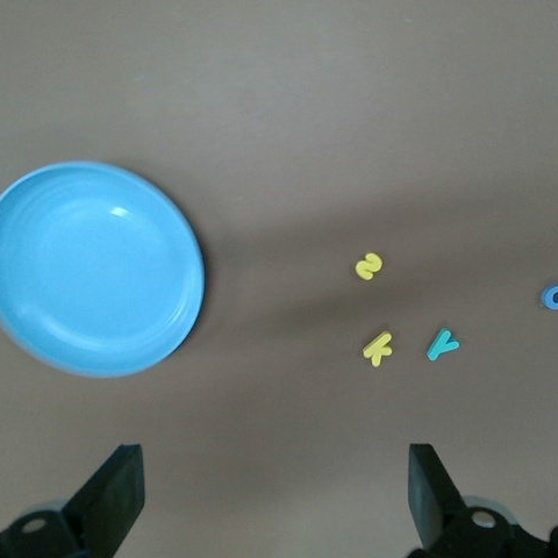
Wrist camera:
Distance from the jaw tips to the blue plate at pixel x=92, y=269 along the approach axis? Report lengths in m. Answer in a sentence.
To be level with the blue plate at pixel x=92, y=269, the gripper must still advance 0.262 m.
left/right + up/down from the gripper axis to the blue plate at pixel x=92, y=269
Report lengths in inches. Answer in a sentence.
In the gripper frame, pointing the fingers straight at the blue plate at pixel x=92, y=269 calls for a shift of 7.5 in to the left and 2.1 in up.
